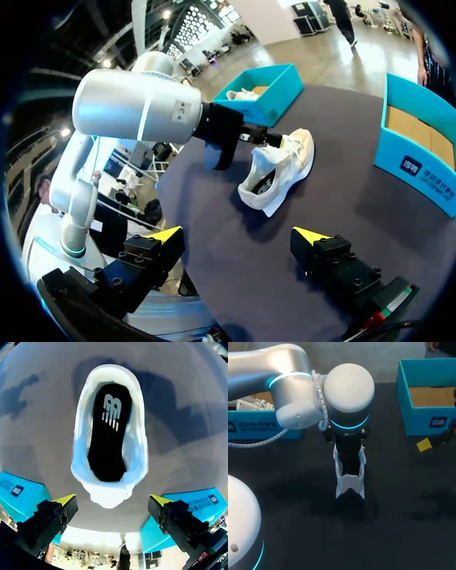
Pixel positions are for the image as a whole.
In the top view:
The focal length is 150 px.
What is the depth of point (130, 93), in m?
0.124
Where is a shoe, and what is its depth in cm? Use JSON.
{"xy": [279, 167], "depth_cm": 34.3}
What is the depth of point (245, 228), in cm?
42.8
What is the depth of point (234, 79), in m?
0.749
